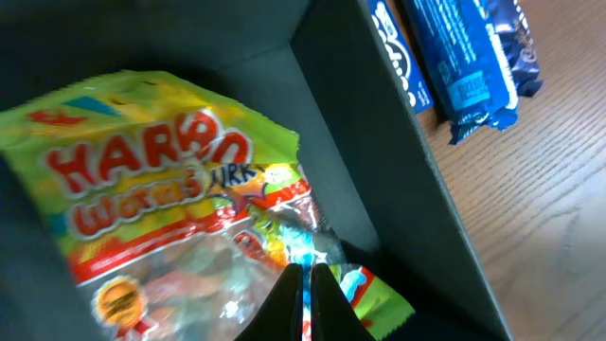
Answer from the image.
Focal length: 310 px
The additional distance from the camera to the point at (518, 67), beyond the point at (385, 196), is five centimetres.
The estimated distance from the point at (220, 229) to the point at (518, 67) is twenty-three centimetres.
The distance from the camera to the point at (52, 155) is thirteen centimetres.
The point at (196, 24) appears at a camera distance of twelve centimetres.
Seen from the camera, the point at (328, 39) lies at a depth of fifteen centimetres.
